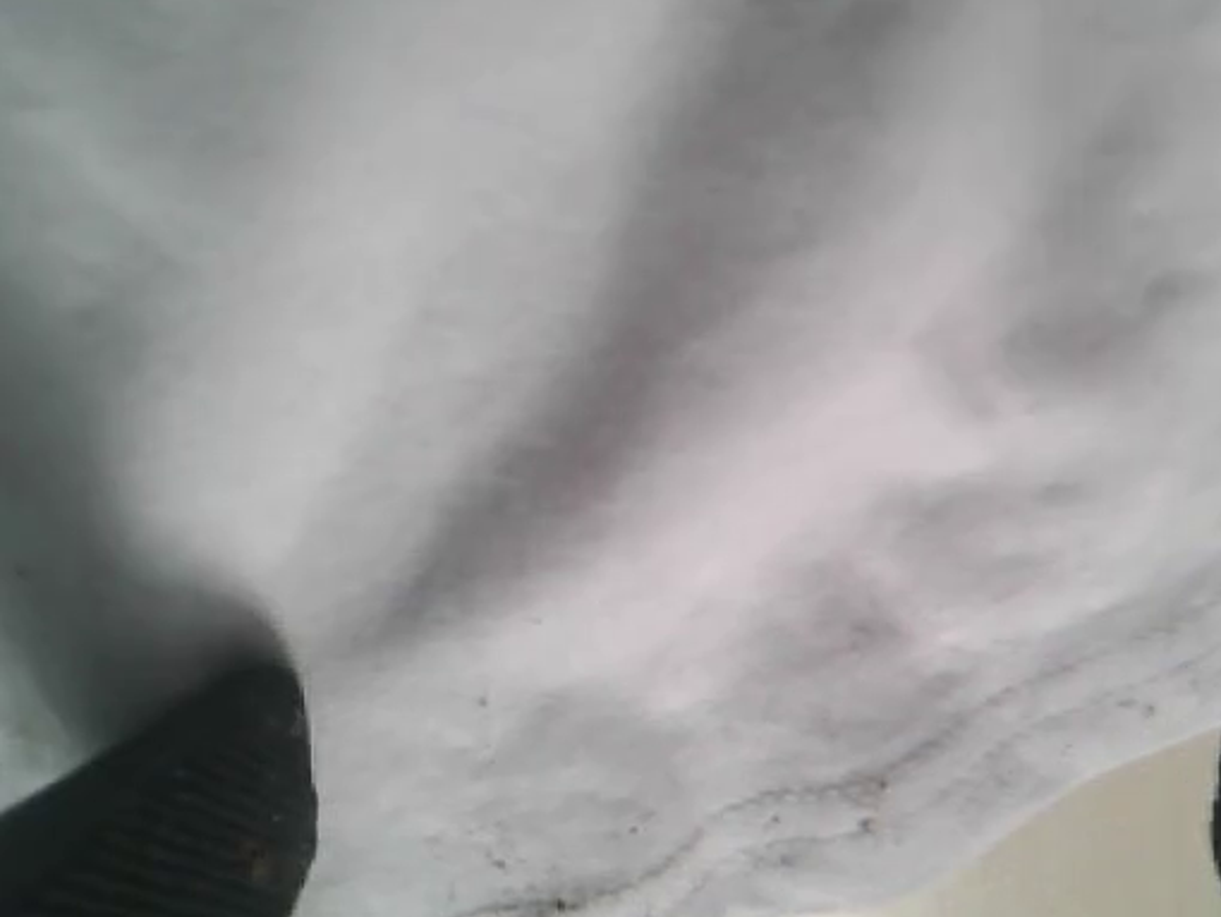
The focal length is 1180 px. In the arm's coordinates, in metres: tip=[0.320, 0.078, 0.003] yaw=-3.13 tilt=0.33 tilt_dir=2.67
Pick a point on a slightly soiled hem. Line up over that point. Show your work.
Slightly soiled hem: pixel (791, 822)
Going straight down, the gripper lands at: (726, 649)
Gap right in the image ≈ 0.009 m
Gap up in the image ≈ -0.028 m
Image right, in the arm's axes = (cos(yaw), sin(yaw)) = (cos(-3.13), sin(-3.13)) = (-1.000, -0.012)
Image up, in the arm's axes = (-sin(yaw), cos(yaw)) = (0.012, -1.000)
Move = gap right · image right + gap up · image up = 0.009 · (-1.000, -0.012) + (-0.028) · (0.012, -1.000) = (-0.009, 0.028) m
New position = tip + move = (0.320, 0.078) + (-0.009, 0.028) = (0.311, 0.106) m
Distance to move = √((-0.009)² + 0.028²) = 0.029 m
Already lined up (within 0.02 m)? 0.029 ≥ 0.02, so no
